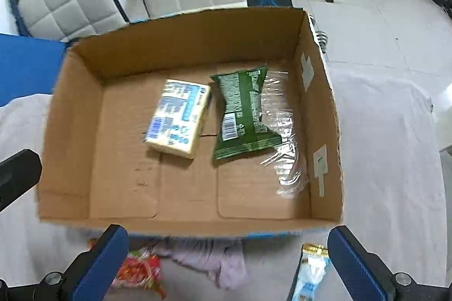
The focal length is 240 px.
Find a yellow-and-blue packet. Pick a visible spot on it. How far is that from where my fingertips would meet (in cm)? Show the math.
Where the fingertips would meet: at (230, 223), depth ≈ 12.9 cm
Yellow-and-blue packet: at (177, 120), depth ≈ 28.6 cm
Ahead = object depth − fingertip depth = 28.6 − 12.9 = 15.7 cm
Right of the fingertips ≈ -6.4 cm
Down from the fingertips ≈ -8.1 cm
Total distance = √(ahead² + right² + down²) = √(15.7² + (-6.4)² + (-8.1)²) = 18.8 cm
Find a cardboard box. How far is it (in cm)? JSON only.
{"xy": [69, 147], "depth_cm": 28.2}
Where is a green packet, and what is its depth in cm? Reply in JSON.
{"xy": [242, 111], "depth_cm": 27.3}
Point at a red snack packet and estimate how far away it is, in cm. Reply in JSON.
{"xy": [139, 270], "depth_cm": 27.0}
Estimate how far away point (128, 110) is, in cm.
34.7
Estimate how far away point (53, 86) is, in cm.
65.5
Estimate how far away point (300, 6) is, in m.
1.296
